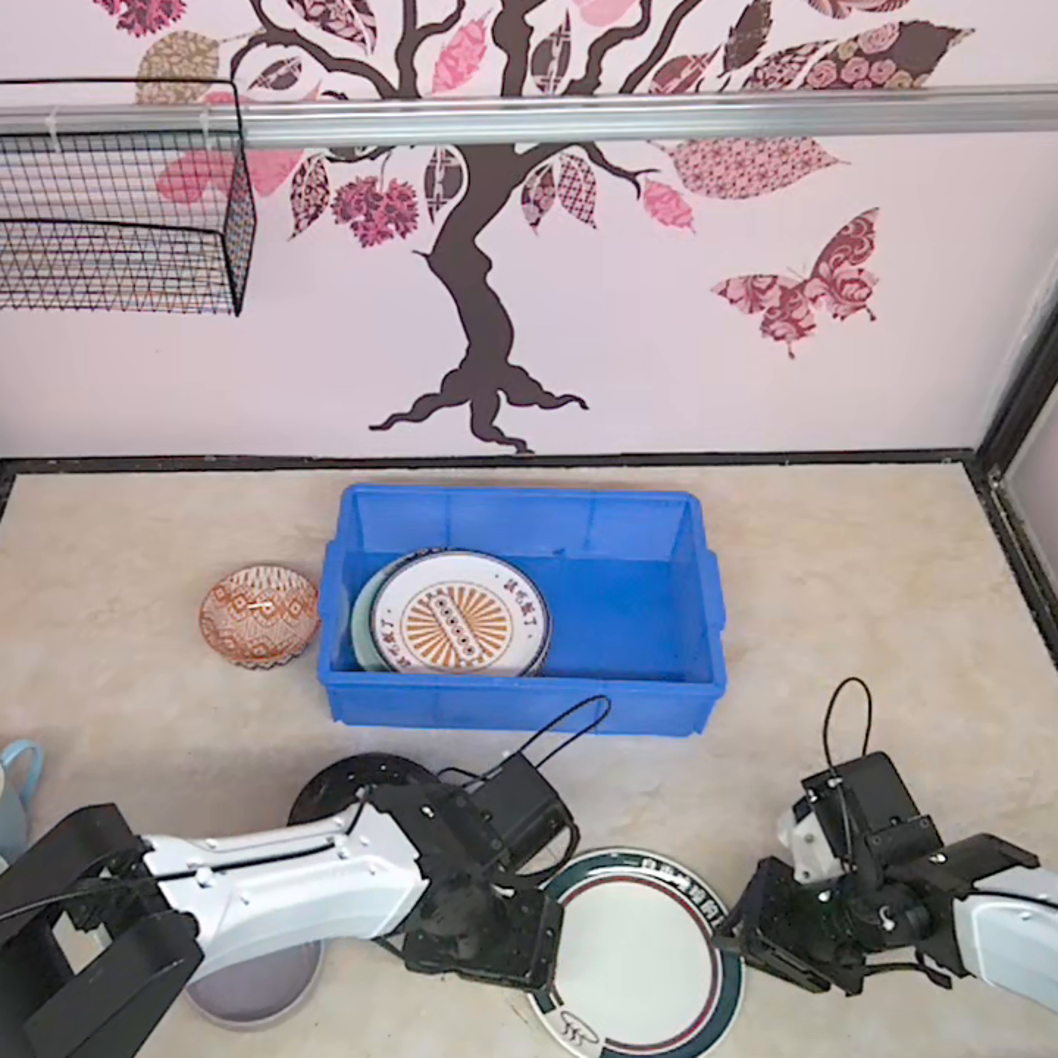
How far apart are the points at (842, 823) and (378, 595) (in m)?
0.500
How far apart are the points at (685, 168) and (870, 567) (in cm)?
46.1
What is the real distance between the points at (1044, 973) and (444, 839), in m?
0.335
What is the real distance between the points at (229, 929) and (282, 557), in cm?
67.7
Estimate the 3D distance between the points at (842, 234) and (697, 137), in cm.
20.1
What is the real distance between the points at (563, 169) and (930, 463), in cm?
58.2
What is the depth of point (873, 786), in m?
0.723
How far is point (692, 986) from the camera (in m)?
0.855
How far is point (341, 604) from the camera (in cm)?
106.4
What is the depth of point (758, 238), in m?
1.068
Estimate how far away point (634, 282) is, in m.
1.113
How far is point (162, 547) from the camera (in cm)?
116.4
